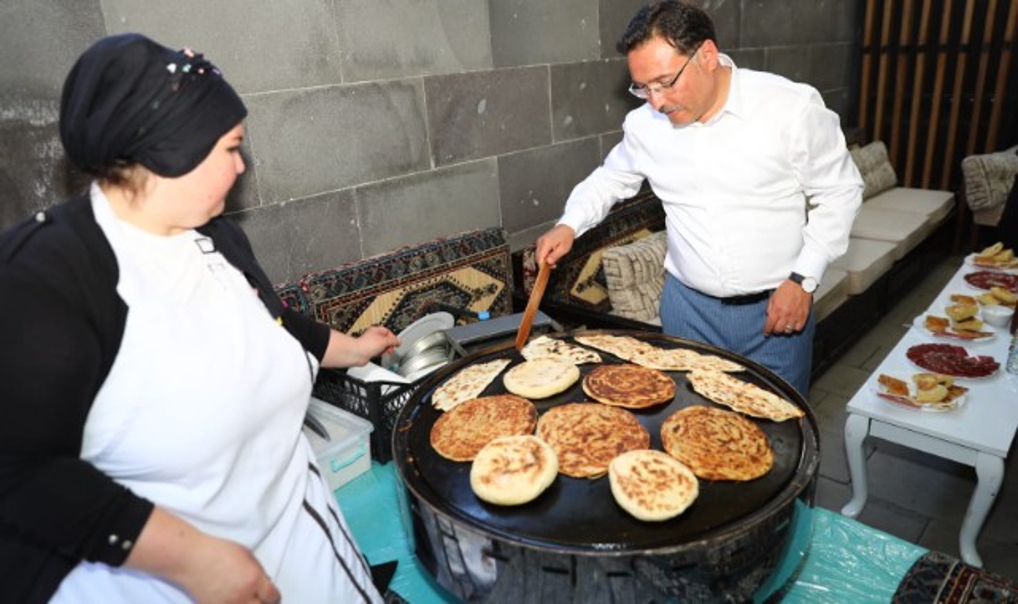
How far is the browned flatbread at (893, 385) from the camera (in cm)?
270.9
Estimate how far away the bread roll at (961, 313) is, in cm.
334.0
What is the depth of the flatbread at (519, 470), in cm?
134.6
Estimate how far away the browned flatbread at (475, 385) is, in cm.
178.4
